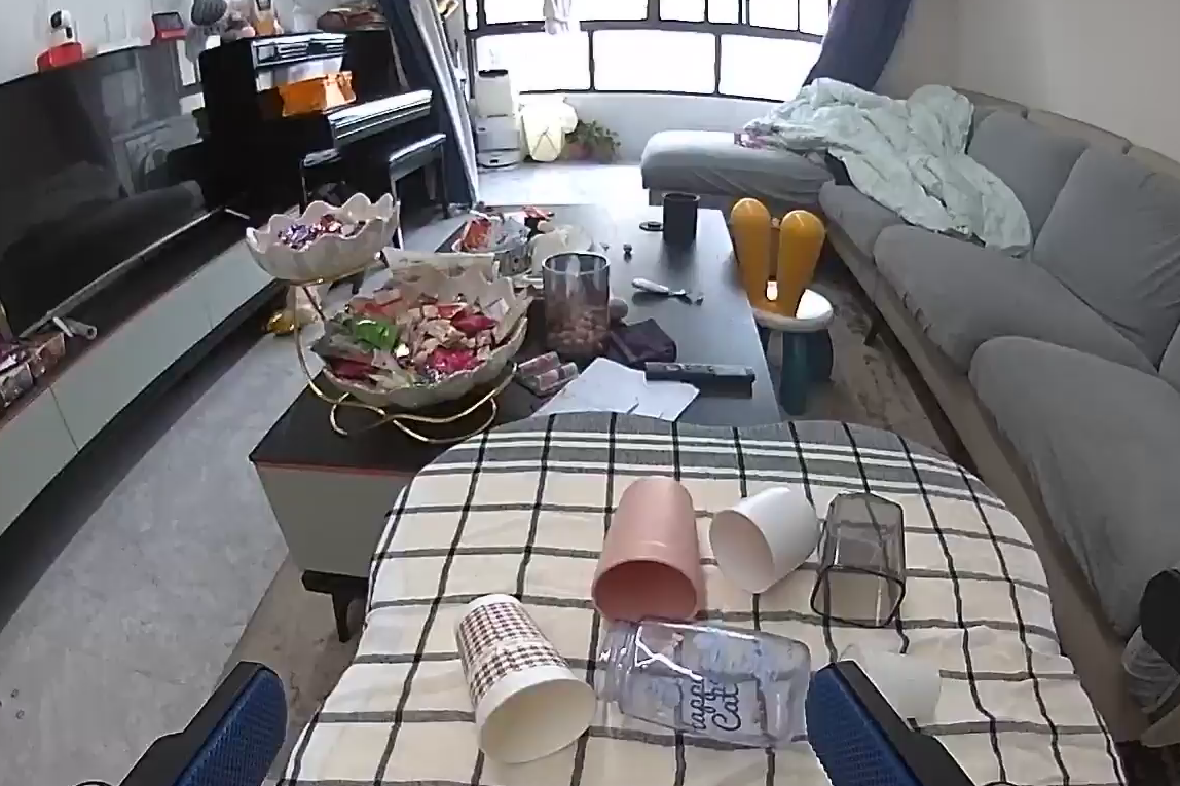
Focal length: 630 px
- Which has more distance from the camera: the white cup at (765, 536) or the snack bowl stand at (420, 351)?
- The snack bowl stand is more distant.
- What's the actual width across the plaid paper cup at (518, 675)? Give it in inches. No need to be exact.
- About 2 in.
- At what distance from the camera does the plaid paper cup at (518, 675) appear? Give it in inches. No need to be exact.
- That's 13 in.
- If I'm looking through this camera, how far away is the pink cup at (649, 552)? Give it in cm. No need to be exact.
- Roughly 40 cm from the viewpoint.
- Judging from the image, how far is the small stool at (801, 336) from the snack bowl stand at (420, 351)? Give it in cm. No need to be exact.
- That's roughly 104 cm.
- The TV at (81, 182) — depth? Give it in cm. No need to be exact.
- 138 cm, roughly.
